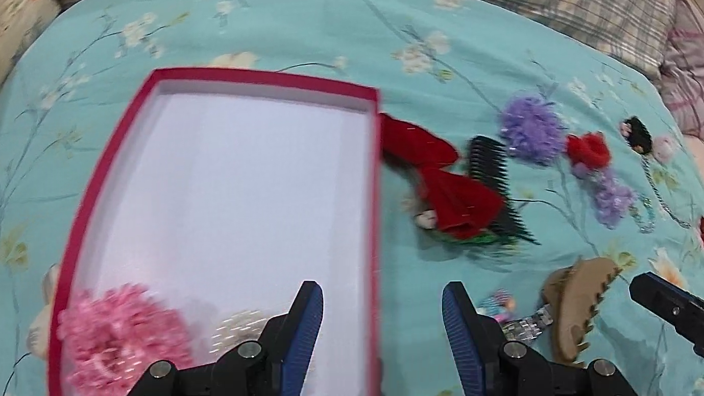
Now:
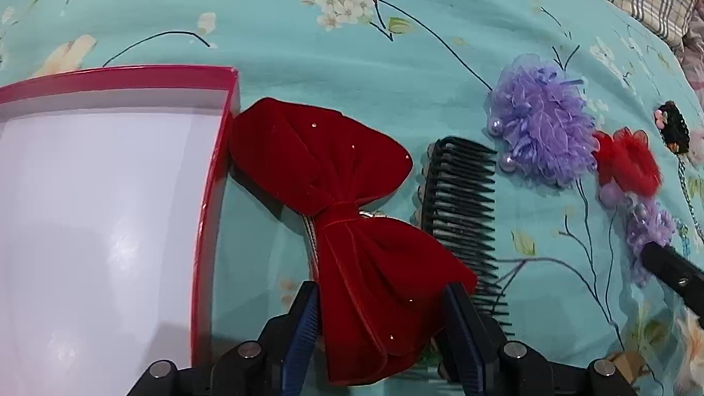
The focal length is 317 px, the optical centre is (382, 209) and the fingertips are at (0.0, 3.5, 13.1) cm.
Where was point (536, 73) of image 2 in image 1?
[525, 100]
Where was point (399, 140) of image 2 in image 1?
[452, 137]
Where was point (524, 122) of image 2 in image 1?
[519, 127]
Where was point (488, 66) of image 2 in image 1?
[498, 98]
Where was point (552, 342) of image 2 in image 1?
[549, 248]
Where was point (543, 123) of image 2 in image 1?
[530, 127]
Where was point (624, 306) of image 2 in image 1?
[597, 235]
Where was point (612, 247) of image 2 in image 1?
[583, 200]
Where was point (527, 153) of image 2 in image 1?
[522, 144]
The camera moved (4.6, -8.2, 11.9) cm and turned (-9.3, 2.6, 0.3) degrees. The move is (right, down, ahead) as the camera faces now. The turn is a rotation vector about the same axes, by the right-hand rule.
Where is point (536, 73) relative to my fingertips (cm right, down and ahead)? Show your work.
Same point in image 1: (525, 100)
Lens distortion: too large to triangulate
Estimated depth ~ 16.3 cm
Right of the camera ~ 9.4 cm
Down from the camera ~ -8.2 cm
Offset = (right, down, depth) - fingertips = (9.4, -8.2, 16.3) - (0.0, 3.5, 13.1) = (9.4, -11.7, 3.2) cm
Between the fingers? no
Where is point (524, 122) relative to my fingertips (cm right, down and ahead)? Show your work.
Same point in image 1: (519, 127)
Lens distortion: too large to triangulate
Estimated depth ~ 16.4 cm
Right of the camera ~ 8.2 cm
Down from the camera ~ -5.0 cm
Offset = (right, down, depth) - fingertips = (8.2, -5.0, 16.4) - (0.0, 3.5, 13.1) = (8.2, -8.5, 3.3) cm
Between the fingers? no
